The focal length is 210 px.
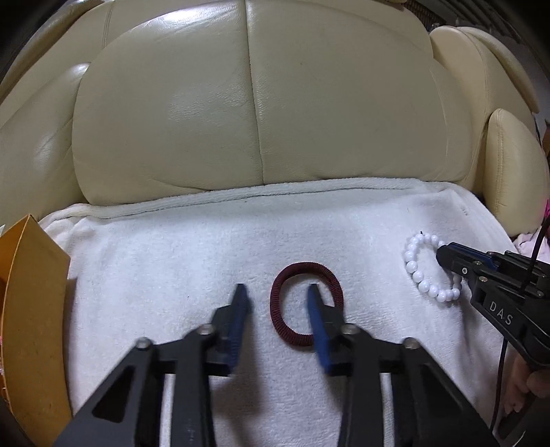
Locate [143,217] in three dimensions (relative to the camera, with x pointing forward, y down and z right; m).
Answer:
(0.172, -0.018, -0.124)

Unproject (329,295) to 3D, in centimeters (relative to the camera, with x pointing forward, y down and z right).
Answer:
(12.6, 3.8, 3.4)

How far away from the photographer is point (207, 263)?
0.142 meters

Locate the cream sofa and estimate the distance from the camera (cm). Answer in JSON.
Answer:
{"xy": [254, 113], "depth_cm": 15.7}

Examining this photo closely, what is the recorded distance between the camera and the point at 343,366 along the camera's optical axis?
6.7 cm

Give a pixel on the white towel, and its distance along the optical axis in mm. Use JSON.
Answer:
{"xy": [171, 261], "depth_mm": 142}

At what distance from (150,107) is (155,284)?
158mm

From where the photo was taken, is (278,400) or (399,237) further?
(399,237)

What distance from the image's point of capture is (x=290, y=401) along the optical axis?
8.5 cm

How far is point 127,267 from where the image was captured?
0.442ft

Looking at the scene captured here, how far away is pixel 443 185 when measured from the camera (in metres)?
0.241

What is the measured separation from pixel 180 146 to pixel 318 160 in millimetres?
128

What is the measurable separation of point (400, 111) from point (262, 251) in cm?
21.9

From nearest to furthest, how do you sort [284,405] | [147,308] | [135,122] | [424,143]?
[284,405] → [147,308] → [135,122] → [424,143]

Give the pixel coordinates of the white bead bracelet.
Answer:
(421, 275)

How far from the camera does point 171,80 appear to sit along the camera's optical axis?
13.8 centimetres

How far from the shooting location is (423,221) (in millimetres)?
180

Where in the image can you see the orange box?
(31, 309)

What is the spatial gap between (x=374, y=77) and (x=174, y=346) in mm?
280

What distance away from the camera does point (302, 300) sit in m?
0.125

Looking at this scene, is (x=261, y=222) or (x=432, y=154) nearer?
(x=261, y=222)

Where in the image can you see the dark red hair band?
[305,303]
